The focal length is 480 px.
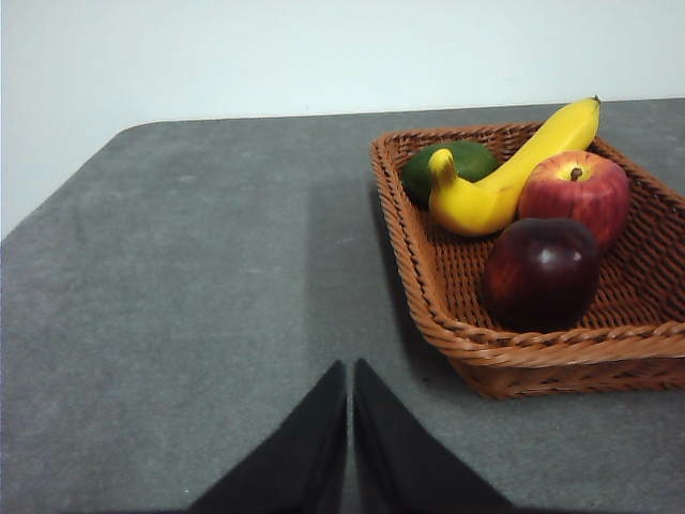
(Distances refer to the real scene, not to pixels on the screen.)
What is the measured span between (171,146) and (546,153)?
45.0 centimetres

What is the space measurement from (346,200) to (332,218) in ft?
0.12

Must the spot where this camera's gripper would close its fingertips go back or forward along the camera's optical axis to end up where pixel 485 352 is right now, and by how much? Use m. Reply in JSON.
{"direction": "forward", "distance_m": 0.087}

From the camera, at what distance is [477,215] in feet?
1.14

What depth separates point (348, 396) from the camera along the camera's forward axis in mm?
265

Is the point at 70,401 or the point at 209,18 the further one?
the point at 209,18

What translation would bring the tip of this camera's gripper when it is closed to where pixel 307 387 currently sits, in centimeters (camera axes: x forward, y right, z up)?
(15.0, -2.5, -4.3)

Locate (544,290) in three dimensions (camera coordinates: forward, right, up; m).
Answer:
(0.260, 0.103, -0.018)

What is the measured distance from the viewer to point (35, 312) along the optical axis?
0.34 m

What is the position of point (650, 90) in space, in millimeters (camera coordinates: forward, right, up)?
(730, 448, 250)

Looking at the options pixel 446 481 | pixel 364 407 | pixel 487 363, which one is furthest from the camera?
pixel 487 363

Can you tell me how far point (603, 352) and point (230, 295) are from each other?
0.782 ft

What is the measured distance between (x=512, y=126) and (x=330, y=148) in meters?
0.23

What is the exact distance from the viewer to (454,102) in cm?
71.4

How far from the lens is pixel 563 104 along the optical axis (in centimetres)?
71.9

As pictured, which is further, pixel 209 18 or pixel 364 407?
pixel 209 18

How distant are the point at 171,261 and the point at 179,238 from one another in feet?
0.12

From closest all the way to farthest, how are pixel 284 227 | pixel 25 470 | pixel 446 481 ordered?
pixel 446 481 → pixel 25 470 → pixel 284 227

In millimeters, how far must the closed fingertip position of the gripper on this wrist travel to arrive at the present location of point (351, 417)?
141

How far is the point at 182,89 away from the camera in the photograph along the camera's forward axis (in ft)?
2.20

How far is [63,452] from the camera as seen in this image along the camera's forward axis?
24.1cm

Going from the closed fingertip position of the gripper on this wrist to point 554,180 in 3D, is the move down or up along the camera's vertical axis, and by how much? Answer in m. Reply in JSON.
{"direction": "up", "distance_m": 0.081}

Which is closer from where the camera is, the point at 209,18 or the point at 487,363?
the point at 487,363

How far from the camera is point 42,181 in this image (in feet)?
2.38

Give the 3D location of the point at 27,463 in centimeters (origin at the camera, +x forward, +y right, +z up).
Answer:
(23.6, -15.7, -10.0)

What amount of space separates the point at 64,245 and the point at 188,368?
205 mm

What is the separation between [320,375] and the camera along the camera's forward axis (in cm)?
28.0
